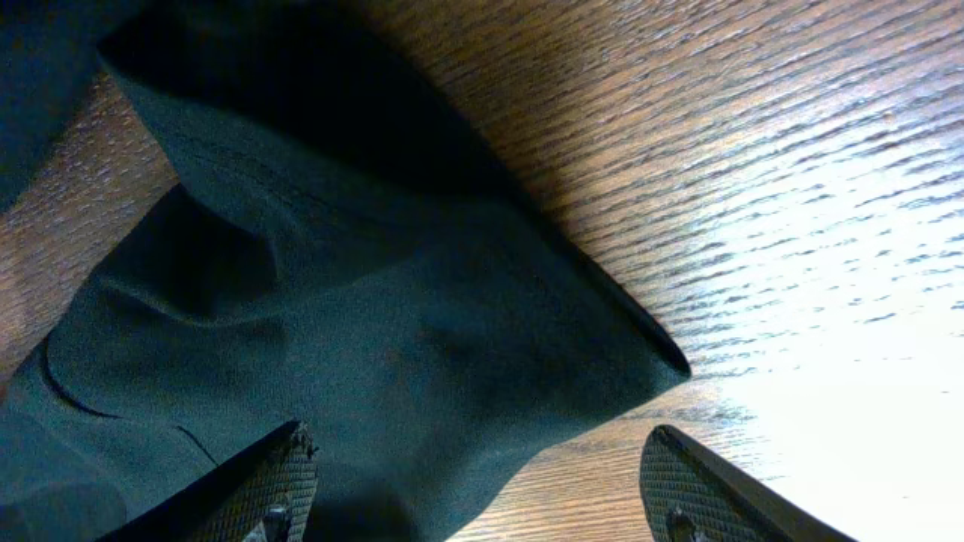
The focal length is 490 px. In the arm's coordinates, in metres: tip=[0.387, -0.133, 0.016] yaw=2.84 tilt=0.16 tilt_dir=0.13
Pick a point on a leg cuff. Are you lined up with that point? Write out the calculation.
Leg cuff: at (604, 339)
Going straight down, the gripper lands at: (489, 379)
Offset right in the image: about 0.024 m
Offset up in the image: about 0.014 m
Image right, in the arm's axes = (cos(yaw), sin(yaw)) = (cos(2.84), sin(2.84)) = (-0.955, 0.297)
Image up, in the arm's axes = (-sin(yaw), cos(yaw)) = (-0.297, -0.955)
Move = offset right * image right + offset up * image up = 0.024 * (-0.955, 0.297) + 0.014 * (-0.297, -0.955) = (-0.027, -0.006) m
New position = tip + move = (0.387, -0.133) + (-0.027, -0.006) = (0.360, -0.139) m
Distance to move = sqrt((-0.027)^2 + (-0.006)^2) = 0.028 m
Lined up (within 0.02 m)? 0.028 >= 0.02, so no
